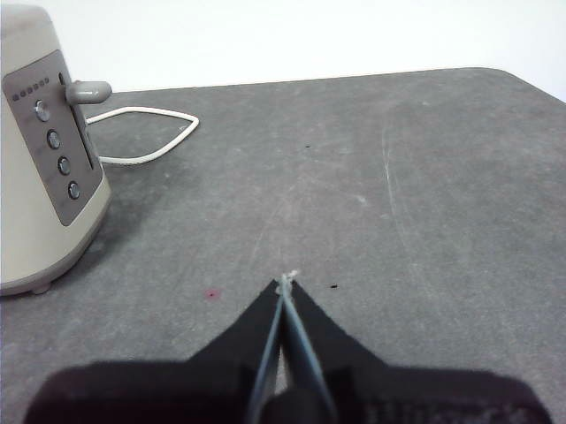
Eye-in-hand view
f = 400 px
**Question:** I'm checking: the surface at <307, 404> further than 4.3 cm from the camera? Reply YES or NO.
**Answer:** YES.

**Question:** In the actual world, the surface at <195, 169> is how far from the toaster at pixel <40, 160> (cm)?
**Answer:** Around 20.0 cm.

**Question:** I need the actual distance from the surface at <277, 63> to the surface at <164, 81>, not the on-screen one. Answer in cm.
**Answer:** Around 20.7 cm.

